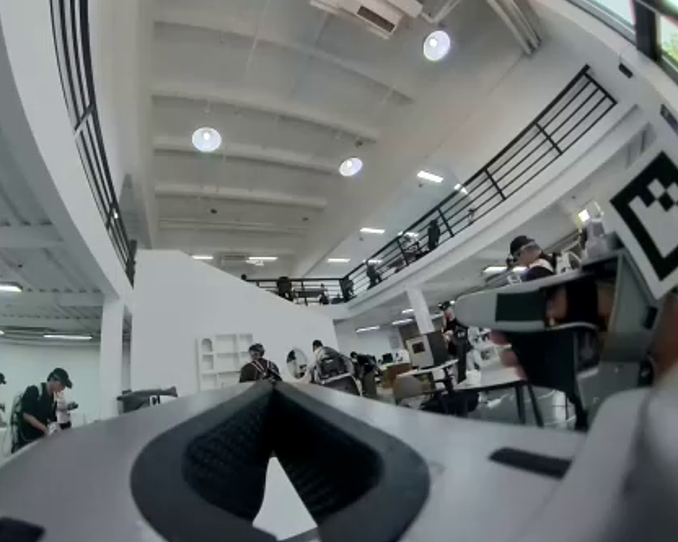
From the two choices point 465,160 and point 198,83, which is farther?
point 465,160

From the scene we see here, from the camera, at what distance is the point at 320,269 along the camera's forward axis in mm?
11497

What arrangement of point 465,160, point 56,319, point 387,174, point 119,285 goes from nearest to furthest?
point 119,285
point 56,319
point 465,160
point 387,174

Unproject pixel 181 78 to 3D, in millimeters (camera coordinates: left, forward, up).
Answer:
(2844, 3367, 3843)

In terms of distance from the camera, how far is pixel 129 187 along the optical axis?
4.066m

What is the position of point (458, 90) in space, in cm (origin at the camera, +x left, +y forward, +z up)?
(-312.6, 513.8, 422.6)

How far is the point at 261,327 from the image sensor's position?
15.009 feet

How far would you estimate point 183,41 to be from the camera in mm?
2753

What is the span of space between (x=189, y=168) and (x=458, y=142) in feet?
23.484

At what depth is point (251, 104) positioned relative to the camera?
4.374m

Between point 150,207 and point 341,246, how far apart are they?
7.121 metres

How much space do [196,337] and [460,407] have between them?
3973 mm

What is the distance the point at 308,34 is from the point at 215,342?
6.029 meters

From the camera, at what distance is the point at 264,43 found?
11.219 ft

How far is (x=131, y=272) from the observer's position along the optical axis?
3569 millimetres

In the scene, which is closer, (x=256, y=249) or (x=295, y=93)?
(x=295, y=93)

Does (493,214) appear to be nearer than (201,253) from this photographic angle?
Yes

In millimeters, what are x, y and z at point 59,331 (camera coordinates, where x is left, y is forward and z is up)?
(6377, 3374, -1591)

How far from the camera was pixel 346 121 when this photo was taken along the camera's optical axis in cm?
575.5

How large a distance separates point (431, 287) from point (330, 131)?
16.145 ft

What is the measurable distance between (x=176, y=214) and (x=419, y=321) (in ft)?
24.929

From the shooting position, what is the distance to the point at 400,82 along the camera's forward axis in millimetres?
5028

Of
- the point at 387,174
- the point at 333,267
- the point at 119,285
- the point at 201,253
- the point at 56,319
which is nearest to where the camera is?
the point at 119,285
